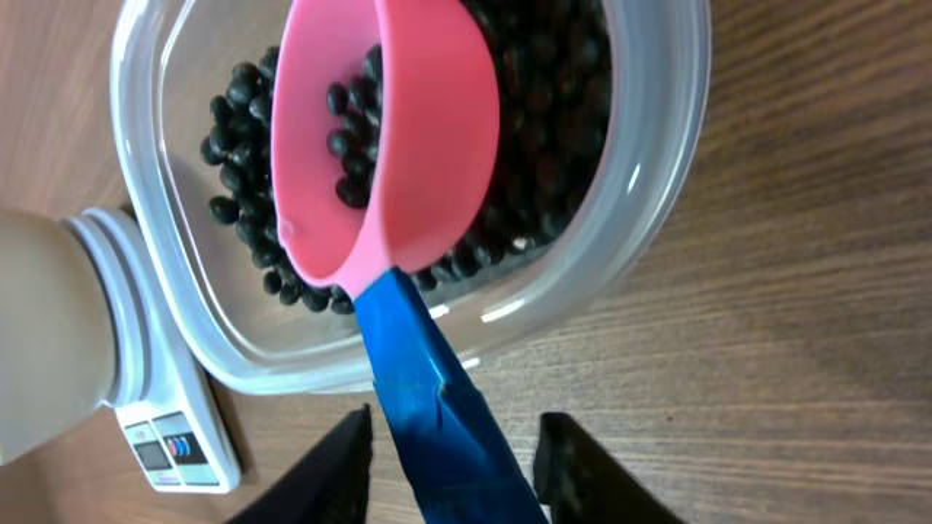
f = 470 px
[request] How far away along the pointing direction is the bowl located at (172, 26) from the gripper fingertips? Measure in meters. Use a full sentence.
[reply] The fingertips would come level with the bowl located at (172, 26) after a forward move of 0.075 m.
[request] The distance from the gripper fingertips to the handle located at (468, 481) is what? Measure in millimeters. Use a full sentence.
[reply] The Euclidean distance from the gripper fingertips to the handle located at (468, 481) is 19 mm.
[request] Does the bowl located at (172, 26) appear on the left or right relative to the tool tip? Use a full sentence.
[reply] Relative to the end effector, the bowl located at (172, 26) falls on the left.
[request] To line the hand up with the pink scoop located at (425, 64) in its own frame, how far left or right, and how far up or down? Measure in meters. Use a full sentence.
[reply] The alignment correction needed for the pink scoop located at (425, 64) in gripper coordinates is 0.007 m left and 0.068 m up.
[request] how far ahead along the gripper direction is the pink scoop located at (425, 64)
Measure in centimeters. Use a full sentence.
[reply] In the gripper's forward direction, the gap from the tips to the pink scoop located at (425, 64) measures 2.9 cm.
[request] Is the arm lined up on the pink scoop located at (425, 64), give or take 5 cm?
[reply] no
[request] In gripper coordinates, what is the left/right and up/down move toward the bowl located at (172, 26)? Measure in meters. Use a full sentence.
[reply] The sideways and vertical offset from the gripper's axis to the bowl located at (172, 26) is 0.082 m left and 0.077 m up.
